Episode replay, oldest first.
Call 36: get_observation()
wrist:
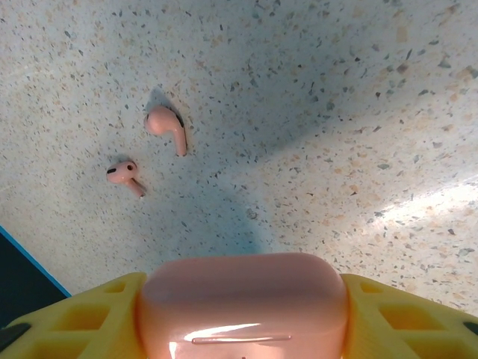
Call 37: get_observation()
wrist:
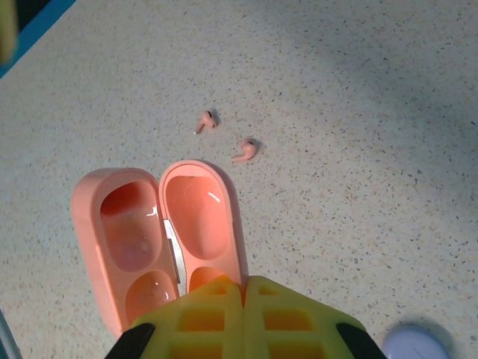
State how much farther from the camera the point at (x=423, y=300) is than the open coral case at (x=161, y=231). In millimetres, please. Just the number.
153
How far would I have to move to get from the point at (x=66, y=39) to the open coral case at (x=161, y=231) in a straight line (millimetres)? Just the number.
542
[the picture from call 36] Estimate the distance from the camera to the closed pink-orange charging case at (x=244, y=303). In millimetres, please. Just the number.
72
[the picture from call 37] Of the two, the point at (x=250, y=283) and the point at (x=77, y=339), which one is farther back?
point at (x=77, y=339)
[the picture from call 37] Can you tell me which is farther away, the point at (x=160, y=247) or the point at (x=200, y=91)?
point at (x=200, y=91)
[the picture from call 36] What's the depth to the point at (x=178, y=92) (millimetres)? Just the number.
157
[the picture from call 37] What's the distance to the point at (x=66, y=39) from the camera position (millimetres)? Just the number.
490
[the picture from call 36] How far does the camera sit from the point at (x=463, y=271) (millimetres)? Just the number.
135
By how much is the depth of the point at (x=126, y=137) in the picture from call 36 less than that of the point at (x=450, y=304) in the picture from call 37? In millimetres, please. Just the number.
47
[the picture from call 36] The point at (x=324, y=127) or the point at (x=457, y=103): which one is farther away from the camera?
point at (x=324, y=127)
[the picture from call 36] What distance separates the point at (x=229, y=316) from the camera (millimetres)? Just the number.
72
